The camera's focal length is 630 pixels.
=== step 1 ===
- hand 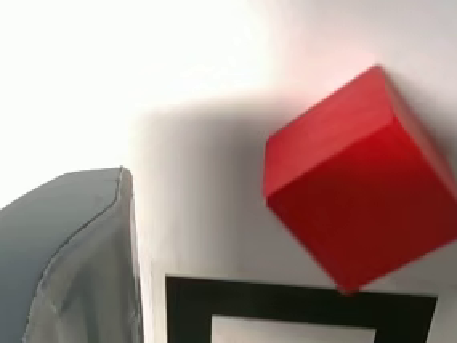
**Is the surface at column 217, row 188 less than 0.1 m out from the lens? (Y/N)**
N

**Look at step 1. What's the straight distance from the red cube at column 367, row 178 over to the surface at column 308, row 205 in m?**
0.016

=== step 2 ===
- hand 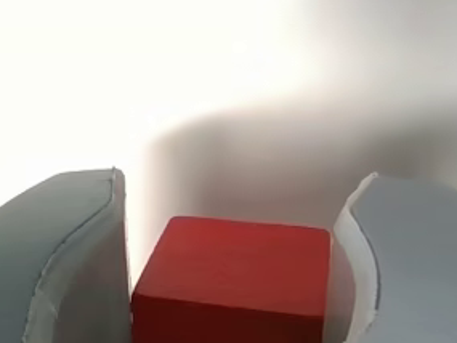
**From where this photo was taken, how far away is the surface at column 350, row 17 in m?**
0.175

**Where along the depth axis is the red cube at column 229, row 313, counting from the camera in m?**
0.122

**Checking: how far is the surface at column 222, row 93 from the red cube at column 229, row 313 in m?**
0.080

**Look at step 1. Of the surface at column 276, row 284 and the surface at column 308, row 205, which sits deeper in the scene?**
surface at column 276, row 284

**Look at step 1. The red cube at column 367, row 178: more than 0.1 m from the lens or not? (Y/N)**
Y

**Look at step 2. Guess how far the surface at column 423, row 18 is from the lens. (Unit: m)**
0.174

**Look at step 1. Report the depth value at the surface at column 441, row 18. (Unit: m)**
0.190

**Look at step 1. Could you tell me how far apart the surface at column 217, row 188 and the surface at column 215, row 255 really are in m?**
0.028

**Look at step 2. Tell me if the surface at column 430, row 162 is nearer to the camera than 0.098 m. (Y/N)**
N

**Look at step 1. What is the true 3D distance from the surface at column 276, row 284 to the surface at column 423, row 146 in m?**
0.084

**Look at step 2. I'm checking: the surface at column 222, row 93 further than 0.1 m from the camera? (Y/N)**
Y

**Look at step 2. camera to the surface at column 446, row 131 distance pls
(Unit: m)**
0.184

